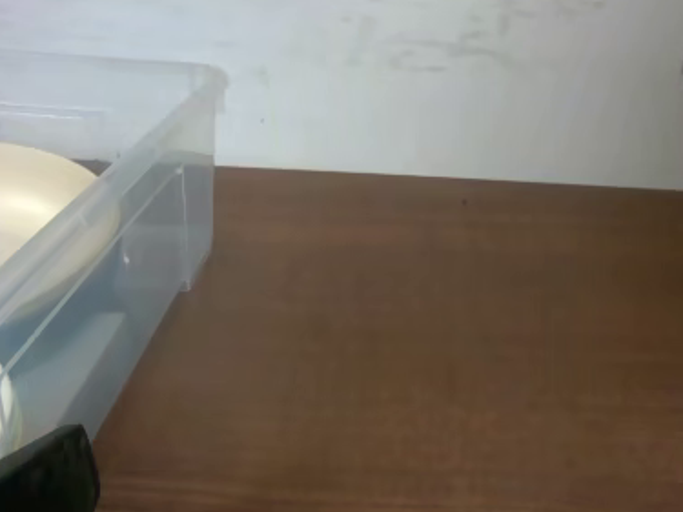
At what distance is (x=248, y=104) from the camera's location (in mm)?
595

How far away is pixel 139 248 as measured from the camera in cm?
32.8

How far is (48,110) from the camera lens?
1.467ft

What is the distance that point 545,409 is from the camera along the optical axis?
33.6cm

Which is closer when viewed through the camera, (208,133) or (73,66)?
(208,133)

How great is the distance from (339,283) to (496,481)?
19.3 cm

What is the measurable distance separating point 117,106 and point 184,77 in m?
0.058

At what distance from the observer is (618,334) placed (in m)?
0.399

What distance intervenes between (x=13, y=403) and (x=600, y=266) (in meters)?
0.421

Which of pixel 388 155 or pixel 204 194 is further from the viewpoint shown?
pixel 388 155

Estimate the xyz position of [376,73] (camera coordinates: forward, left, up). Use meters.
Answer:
(0.574, -0.035, 0.179)

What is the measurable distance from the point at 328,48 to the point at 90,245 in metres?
0.377

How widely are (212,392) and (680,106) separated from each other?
532 millimetres

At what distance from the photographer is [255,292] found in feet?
1.415

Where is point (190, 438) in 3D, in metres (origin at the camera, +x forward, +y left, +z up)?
(0.314, 0.078, -0.094)

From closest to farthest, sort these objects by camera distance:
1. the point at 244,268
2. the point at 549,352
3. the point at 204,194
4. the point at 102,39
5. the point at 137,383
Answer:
the point at 137,383, the point at 549,352, the point at 204,194, the point at 244,268, the point at 102,39

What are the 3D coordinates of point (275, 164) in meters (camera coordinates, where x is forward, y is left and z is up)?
(0.627, 0.068, 0.096)

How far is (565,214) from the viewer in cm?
56.1

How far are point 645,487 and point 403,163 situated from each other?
404 mm

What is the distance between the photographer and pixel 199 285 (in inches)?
17.16

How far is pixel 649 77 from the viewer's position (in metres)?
0.562

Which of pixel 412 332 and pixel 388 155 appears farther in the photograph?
pixel 388 155

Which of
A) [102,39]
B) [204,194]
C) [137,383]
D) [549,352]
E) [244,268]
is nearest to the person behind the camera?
[137,383]
